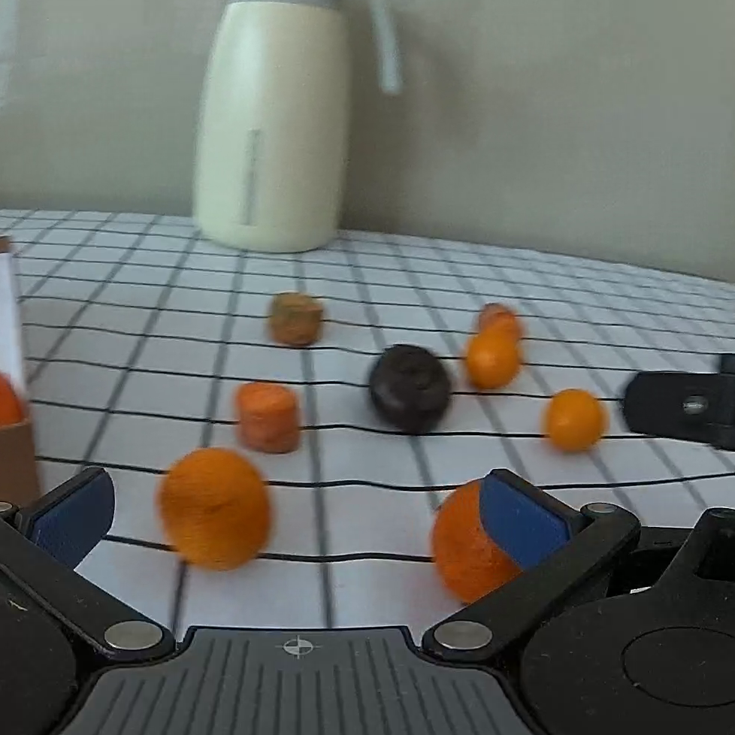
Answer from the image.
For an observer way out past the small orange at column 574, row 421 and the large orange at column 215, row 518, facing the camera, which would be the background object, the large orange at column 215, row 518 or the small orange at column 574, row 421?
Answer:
the large orange
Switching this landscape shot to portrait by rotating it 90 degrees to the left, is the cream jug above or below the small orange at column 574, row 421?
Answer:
below
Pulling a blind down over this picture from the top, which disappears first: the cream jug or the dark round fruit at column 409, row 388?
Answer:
the cream jug
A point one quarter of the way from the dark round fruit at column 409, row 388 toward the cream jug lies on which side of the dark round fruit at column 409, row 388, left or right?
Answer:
left
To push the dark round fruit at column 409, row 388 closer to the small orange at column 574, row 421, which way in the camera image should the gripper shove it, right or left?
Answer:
right
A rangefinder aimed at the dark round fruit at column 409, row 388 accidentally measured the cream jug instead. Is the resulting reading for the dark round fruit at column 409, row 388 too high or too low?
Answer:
too high
